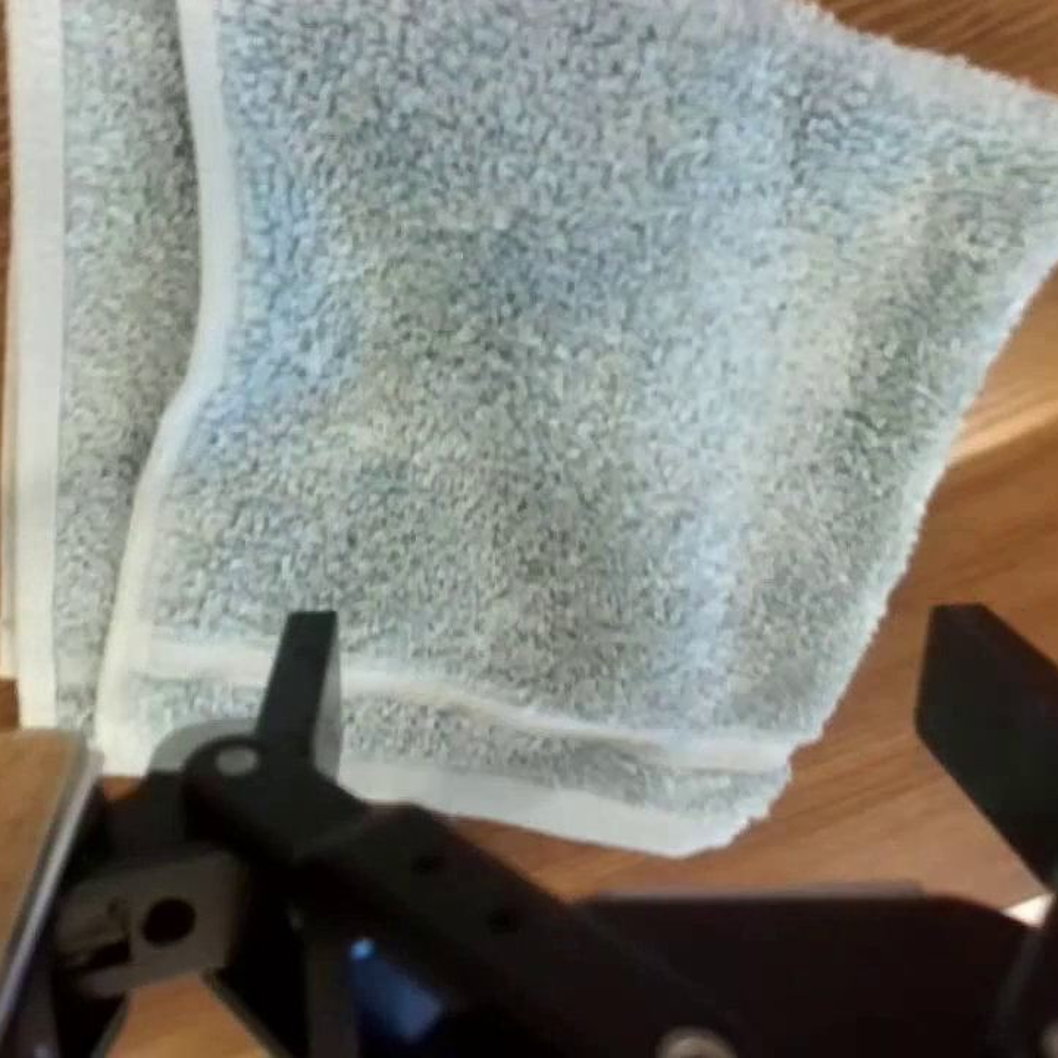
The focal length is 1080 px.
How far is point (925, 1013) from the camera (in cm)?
8.0
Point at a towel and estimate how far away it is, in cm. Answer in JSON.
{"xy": [637, 244], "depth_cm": 19.1}
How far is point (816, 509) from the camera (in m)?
0.223
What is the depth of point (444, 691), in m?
0.231
